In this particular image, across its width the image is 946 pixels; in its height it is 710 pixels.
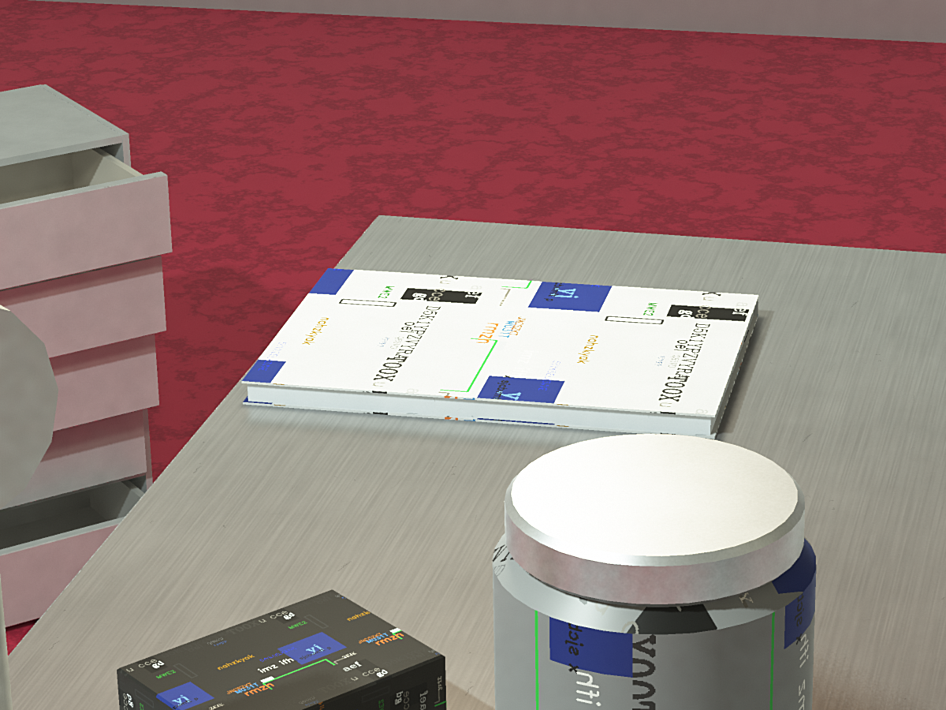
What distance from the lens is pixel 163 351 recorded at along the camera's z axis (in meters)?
3.458

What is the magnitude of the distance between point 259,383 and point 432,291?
0.413 feet

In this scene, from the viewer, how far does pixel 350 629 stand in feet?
3.112

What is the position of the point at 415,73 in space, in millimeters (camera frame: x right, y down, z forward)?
(-93, -451, 4527)

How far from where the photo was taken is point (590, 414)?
1169 millimetres

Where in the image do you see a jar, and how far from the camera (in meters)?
(653, 581), 0.730 meters

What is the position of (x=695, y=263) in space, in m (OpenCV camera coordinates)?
(0.106, -0.044, 1.348)

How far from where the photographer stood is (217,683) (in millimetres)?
916

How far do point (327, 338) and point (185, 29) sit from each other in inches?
142.53

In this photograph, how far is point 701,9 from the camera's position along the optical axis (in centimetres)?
470.7

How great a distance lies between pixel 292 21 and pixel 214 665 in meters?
3.963

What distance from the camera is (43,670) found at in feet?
3.240

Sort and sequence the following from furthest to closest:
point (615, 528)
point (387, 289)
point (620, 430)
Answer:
1. point (387, 289)
2. point (620, 430)
3. point (615, 528)

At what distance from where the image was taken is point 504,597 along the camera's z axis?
0.759 m

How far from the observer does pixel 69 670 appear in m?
0.987

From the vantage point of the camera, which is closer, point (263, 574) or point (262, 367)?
point (263, 574)

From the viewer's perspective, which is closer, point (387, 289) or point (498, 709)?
point (498, 709)

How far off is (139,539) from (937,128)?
326.4 centimetres
